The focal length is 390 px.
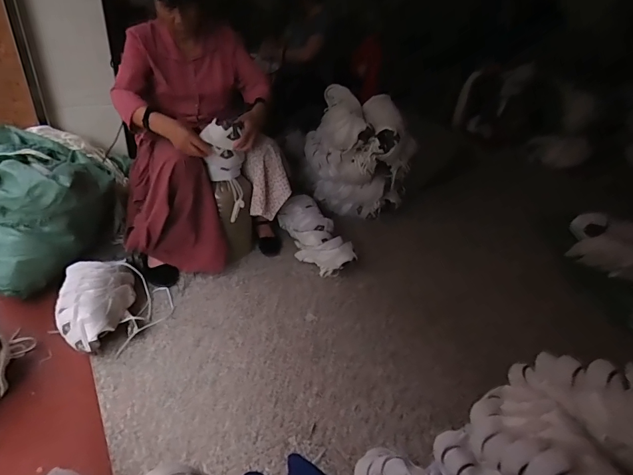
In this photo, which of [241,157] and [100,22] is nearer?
[241,157]

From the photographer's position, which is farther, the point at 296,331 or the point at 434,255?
the point at 434,255

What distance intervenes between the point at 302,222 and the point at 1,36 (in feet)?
3.987

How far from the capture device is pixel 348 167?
1613 millimetres

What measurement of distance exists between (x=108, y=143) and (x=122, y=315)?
844 millimetres

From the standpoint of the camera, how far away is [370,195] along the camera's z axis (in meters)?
1.723

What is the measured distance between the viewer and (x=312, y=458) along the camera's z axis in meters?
0.907

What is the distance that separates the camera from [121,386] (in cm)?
100.2

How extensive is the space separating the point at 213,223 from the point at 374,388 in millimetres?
737

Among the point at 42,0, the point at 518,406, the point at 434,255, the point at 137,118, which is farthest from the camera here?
the point at 434,255

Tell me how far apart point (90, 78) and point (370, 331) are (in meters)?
1.450

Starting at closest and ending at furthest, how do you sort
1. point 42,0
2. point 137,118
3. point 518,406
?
point 518,406
point 137,118
point 42,0

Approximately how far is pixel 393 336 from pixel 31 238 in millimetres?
1113

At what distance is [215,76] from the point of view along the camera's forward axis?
138.2 cm

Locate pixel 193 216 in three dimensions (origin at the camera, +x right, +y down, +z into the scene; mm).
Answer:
(-413, -70, 1308)

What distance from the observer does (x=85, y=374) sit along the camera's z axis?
101.7cm

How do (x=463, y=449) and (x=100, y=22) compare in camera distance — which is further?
(x=100, y=22)

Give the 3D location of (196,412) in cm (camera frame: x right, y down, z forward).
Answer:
(-29.6, 43.2, 96.4)

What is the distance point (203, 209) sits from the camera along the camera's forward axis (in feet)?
4.292

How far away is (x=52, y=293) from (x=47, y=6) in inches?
40.41

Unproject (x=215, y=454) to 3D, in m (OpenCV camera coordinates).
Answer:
(-0.230, 0.495, 0.894)

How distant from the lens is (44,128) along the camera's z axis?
1.512 metres

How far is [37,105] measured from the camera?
1503 mm
